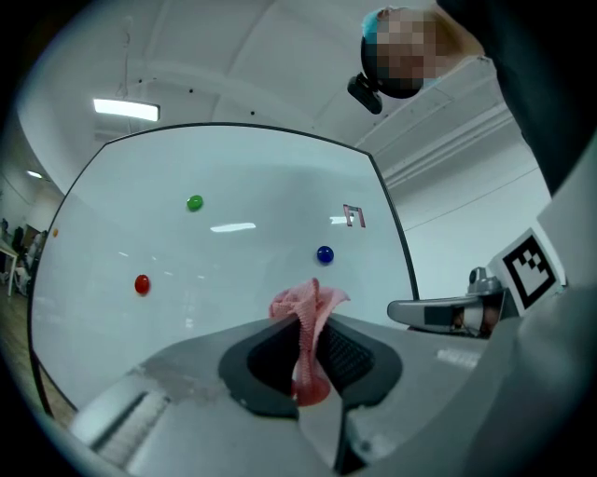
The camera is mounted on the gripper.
In this image, the depth of the point at column 219, row 222 is roughly 215 millimetres.
Of the point at column 334, row 219 and the point at column 233, row 118, the one with the larger depth is the point at column 233, row 118.
Measured from the camera, the point at column 229, row 173 is 256 millimetres away.
For the point at column 302, row 276 versus the point at column 405, row 198, closer to the camera is the point at column 302, row 276.
From where the picture was taken, the point at column 264, row 120 is about 1748 millimetres away.
The direct distance between the point at column 334, row 219 and the point at column 264, row 120 works out to 2457 millimetres.
